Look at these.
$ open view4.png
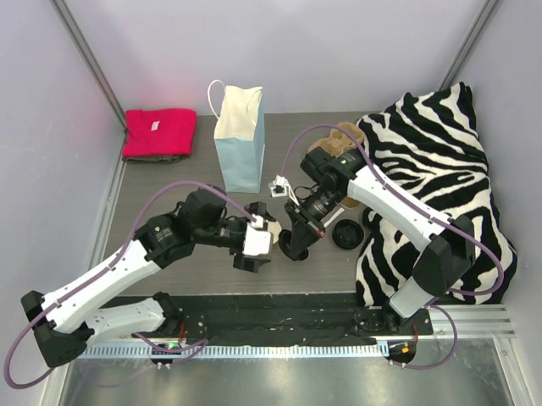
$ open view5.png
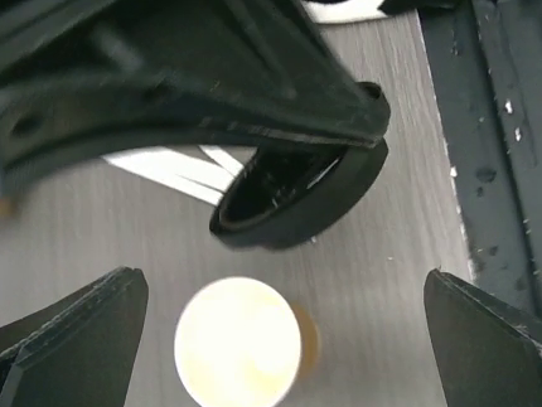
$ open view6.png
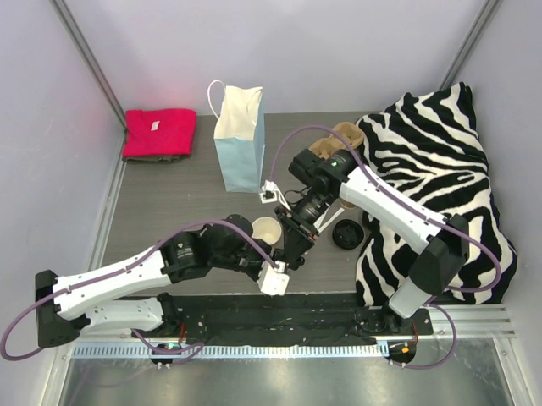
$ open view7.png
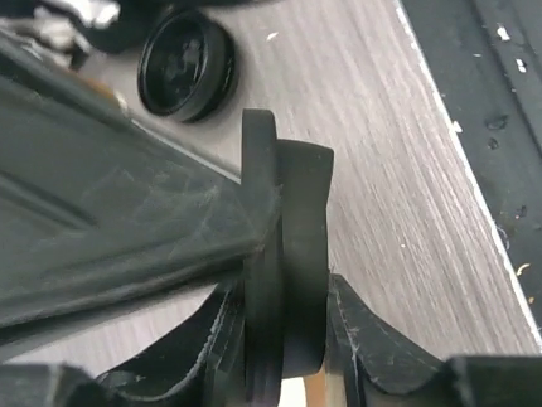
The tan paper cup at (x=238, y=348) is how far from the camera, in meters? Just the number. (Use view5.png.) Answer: 0.330
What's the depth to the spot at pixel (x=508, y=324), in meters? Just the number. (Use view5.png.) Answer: 0.096
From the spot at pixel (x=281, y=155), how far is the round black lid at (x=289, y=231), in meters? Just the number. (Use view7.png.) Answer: 0.021
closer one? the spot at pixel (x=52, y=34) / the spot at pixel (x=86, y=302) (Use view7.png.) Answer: spot at pixel (x=86, y=302)
